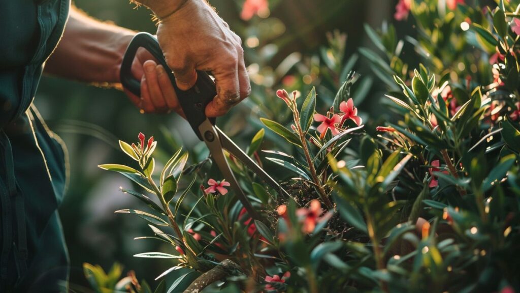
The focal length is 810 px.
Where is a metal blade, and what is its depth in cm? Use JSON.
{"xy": [223, 164], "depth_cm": 104.5}
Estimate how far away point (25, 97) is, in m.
1.055
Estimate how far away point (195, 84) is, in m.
1.072
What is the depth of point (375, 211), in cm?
77.1
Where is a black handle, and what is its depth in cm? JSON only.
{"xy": [185, 98], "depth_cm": 108.1}
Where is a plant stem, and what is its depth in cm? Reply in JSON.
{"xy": [310, 160], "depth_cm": 91.4}
